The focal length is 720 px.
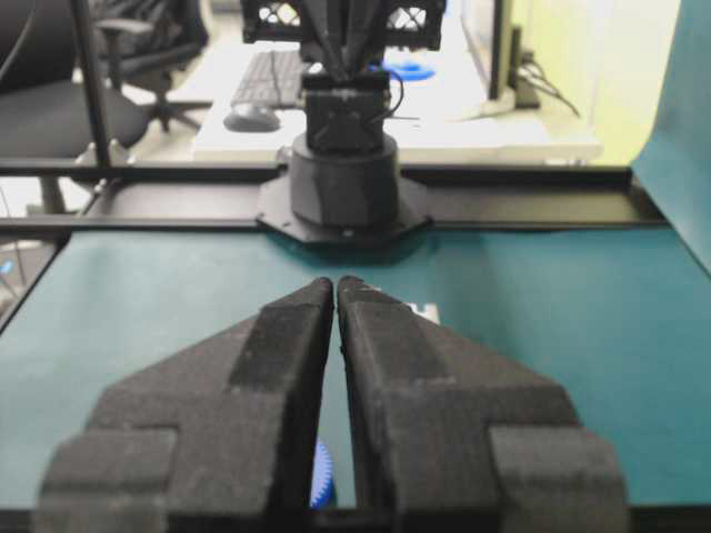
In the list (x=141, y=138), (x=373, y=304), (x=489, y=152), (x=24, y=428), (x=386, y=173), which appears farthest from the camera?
(x=141, y=138)

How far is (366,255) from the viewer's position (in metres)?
0.746

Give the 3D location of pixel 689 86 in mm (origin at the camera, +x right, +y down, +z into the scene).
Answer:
(354, -200, 756)

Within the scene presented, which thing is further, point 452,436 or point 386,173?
point 386,173

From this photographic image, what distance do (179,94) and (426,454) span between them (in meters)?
3.532

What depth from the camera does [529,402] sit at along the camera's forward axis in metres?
0.068

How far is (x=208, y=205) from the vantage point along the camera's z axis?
85.4cm

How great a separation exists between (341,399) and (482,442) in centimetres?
49.3

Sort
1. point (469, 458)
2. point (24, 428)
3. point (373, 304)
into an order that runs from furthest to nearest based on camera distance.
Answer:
point (24, 428), point (373, 304), point (469, 458)

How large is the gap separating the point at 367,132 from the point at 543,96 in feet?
2.359

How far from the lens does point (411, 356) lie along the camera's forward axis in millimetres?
80

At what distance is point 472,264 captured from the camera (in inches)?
28.98

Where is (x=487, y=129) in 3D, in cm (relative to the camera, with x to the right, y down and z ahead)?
(21.5, -23.4, 114.2)

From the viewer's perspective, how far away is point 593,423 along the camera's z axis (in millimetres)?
533

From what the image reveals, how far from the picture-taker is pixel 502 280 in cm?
71.1

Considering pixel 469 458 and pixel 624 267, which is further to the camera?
pixel 624 267

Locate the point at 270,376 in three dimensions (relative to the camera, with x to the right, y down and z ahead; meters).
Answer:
(-0.008, 0.010, 0.076)

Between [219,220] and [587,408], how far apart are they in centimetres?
45.1

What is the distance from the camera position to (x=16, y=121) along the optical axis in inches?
70.51

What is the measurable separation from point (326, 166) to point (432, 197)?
0.704ft

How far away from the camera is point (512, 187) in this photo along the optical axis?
91.0 cm

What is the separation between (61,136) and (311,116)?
126.0 cm

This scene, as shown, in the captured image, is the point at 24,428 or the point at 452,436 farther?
the point at 24,428
